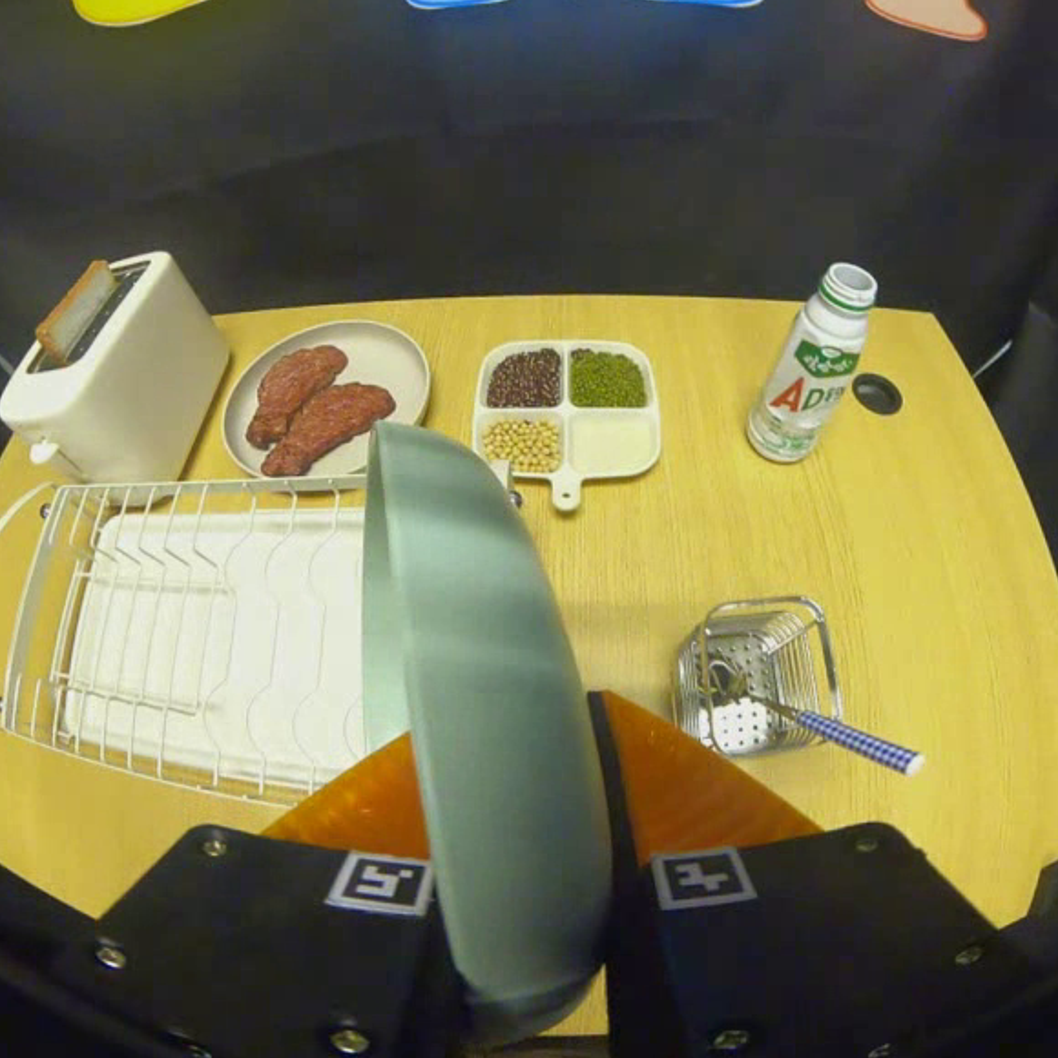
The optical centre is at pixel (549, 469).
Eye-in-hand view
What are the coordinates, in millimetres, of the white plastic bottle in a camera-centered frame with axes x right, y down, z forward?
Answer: (181, -82, 388)
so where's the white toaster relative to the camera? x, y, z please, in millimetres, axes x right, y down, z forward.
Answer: (-338, -90, 368)
